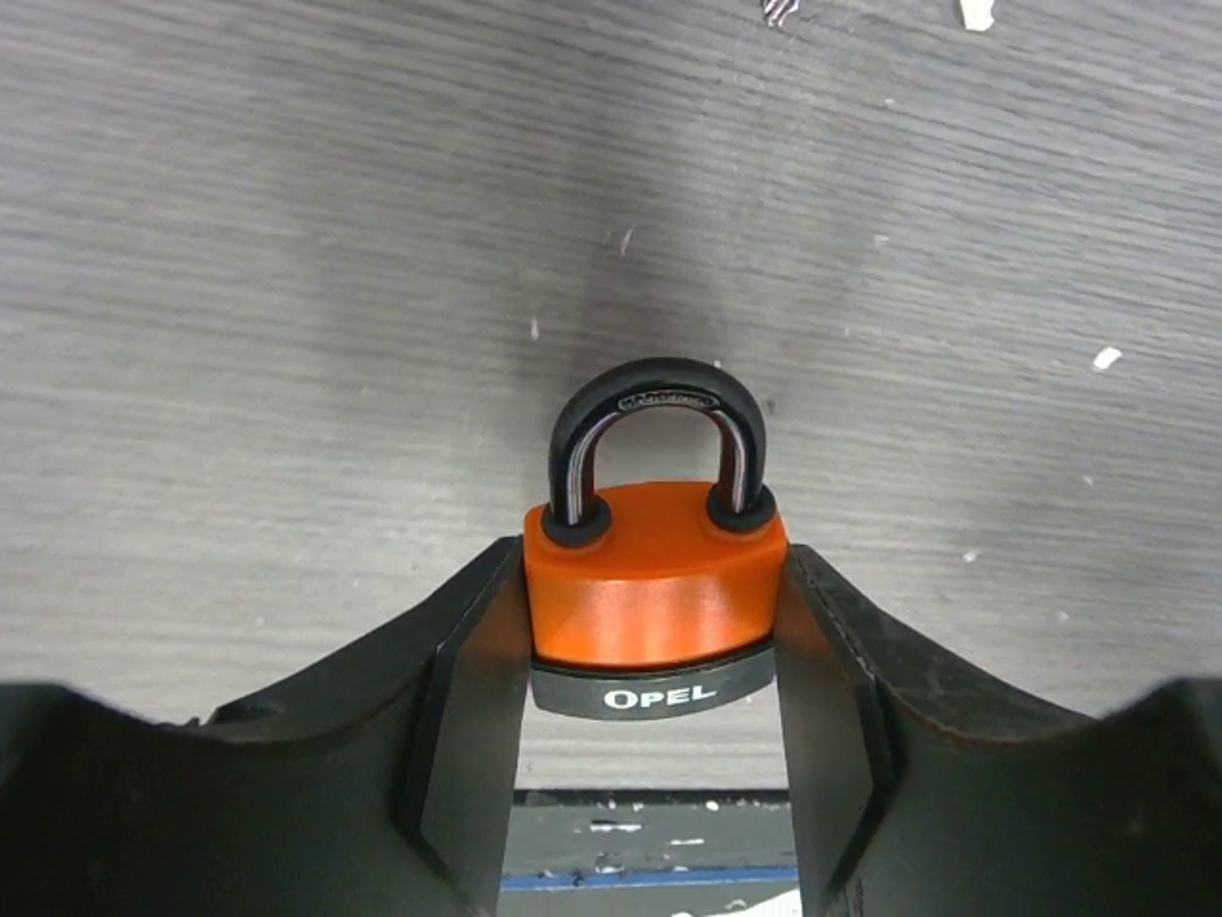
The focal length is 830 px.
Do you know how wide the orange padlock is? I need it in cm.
My estimate is 4.2 cm.
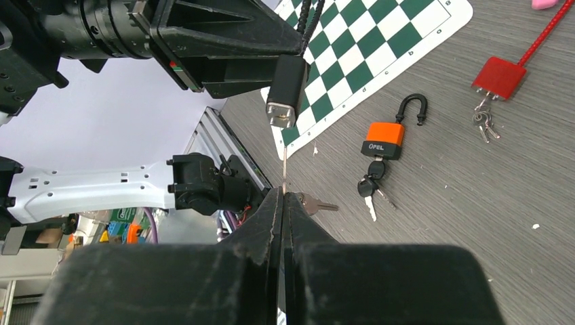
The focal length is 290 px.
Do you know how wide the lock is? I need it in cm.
My estimate is 1.8 cm.
